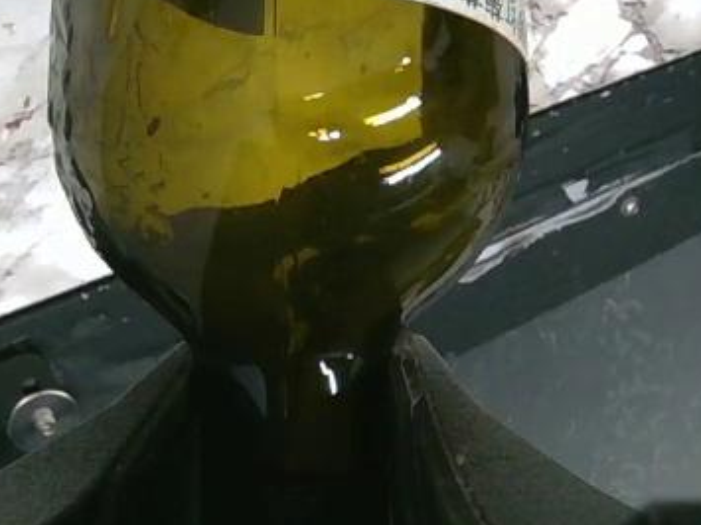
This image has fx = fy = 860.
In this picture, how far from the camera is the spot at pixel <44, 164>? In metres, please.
0.323
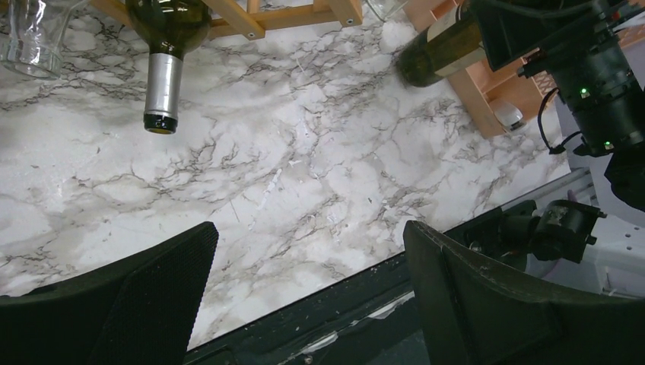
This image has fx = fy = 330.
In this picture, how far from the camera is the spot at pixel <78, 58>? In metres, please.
0.342
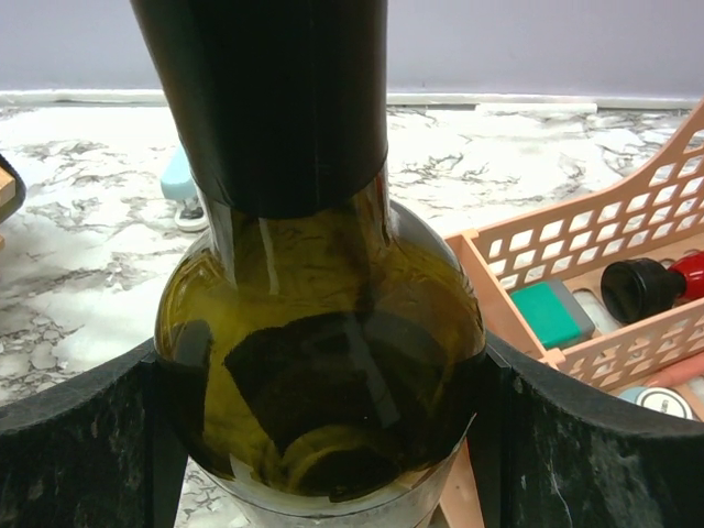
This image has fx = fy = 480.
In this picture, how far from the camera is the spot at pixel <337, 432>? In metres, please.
0.085
